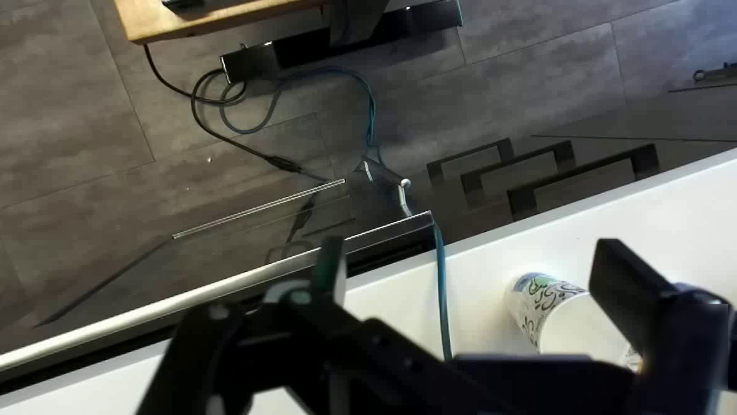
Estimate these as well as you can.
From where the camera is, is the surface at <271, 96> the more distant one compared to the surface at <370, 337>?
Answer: Yes
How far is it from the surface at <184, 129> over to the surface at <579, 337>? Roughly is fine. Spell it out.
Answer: One hundred eighteen centimetres
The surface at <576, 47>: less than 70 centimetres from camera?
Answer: No
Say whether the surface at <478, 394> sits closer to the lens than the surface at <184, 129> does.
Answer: Yes
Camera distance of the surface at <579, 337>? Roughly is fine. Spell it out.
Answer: Forty centimetres
